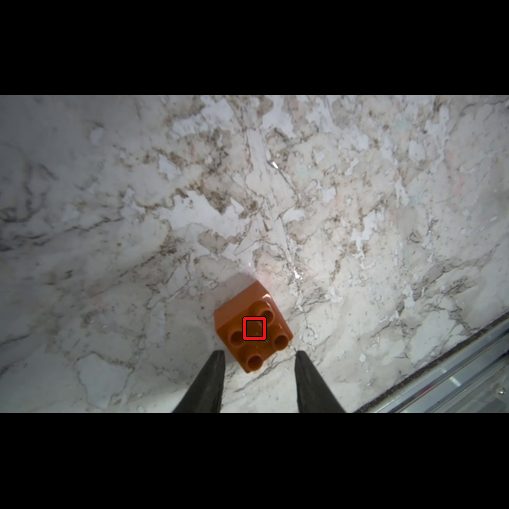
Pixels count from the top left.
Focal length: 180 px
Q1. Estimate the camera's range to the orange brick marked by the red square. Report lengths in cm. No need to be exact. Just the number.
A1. 9

